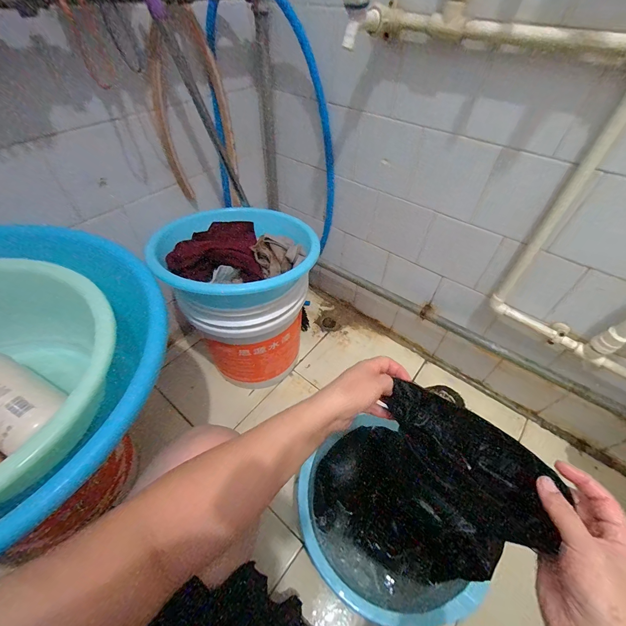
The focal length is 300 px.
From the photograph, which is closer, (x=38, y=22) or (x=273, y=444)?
(x=273, y=444)

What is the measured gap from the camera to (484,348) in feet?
2.622

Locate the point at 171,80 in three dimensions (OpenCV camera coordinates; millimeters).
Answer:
(-285, -467, 600)

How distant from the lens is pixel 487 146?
1.772 ft

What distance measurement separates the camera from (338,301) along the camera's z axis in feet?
3.535

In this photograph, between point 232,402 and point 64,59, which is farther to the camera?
point 232,402

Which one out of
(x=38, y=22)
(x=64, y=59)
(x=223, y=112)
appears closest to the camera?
(x=38, y=22)

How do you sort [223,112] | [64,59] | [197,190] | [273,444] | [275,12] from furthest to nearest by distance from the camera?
[197,190]
[223,112]
[275,12]
[64,59]
[273,444]

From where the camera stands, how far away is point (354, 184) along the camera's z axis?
2.459 feet

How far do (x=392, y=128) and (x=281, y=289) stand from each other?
407 millimetres

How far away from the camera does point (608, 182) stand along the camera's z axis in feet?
1.521

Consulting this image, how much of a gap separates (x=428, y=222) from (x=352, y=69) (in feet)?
1.165

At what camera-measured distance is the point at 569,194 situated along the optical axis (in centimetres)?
48.5

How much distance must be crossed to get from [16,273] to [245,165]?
633mm

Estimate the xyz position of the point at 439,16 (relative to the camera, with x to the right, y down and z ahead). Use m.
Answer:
(0.193, -0.451, 0.453)

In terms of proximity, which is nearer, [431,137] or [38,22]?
[38,22]

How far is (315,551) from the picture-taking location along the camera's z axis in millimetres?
527

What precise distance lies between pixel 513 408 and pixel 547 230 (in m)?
0.541

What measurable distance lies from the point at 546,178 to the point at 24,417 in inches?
32.62

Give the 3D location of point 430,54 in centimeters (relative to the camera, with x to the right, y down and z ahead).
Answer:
(19.8, -43.5, 50.2)

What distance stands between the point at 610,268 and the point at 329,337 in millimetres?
678

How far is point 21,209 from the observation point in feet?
1.688

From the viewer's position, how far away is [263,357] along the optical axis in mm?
738
